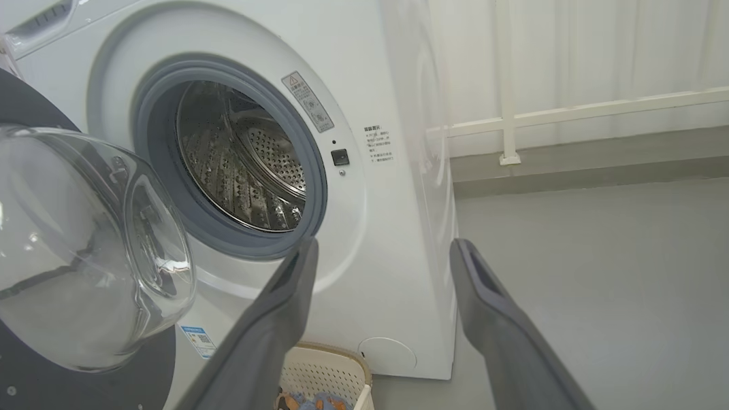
Which sits in front relative to the camera, point (x=114, y=283) or point (x=642, y=126)?

Point (x=114, y=283)

Please report the distance between the lens and point (x=570, y=55). Use meters.

~1.000 m

Work out how far point (x=473, y=200) is from the camera's viewpoint. Use meters.

~1.175 m

What is the distance between point (x=473, y=200) and point (x=114, y=283), measured point to point in meters?

~1.063 m

Report the depth value at point (x=372, y=171). Use meters.

~0.417 m

Camera-to-point (x=673, y=153) range in meters?

~0.982 m

Give me the depth of point (x=136, y=222). Use meters.

~0.371 m

how far away is point (x=673, y=153) from point (x=372, y=171)
Use meters.

~1.114 m

